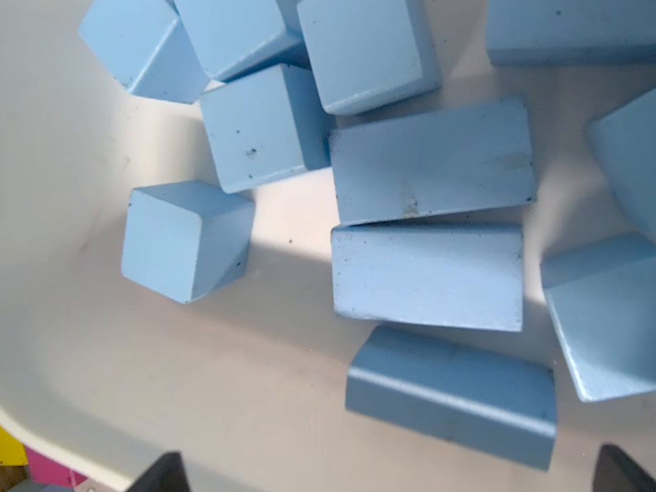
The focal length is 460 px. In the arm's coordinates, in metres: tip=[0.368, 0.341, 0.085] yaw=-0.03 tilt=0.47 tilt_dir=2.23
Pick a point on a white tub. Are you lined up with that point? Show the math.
White tub: pixel (40, 278)
Spot straight below the gripper: (427, 375)
Error right in the picture ≈ -0.133 m
Error up in the picture ≈ 0.020 m
Picture right, in the arm's axes = (cos(yaw), sin(yaw)) = (cos(-0.03), sin(-0.03)) = (1.000, -0.030)
Picture up, in the arm's axes = (-sin(yaw), cos(yaw)) = (0.030, 1.000)
Move = error right × picture right + error up × picture up = -0.133 × (1.000, -0.030) + 0.020 × (0.030, 1.000) = (-0.132, 0.024) m
New position = tip + move = (0.368, 0.341) + (-0.132, 0.024) = (0.236, 0.365) m
Length of the move = √((-0.132)² + 0.024²) = 0.134 m
Lined up (within 0.02 m)? 0.134 ≥ 0.02, so no
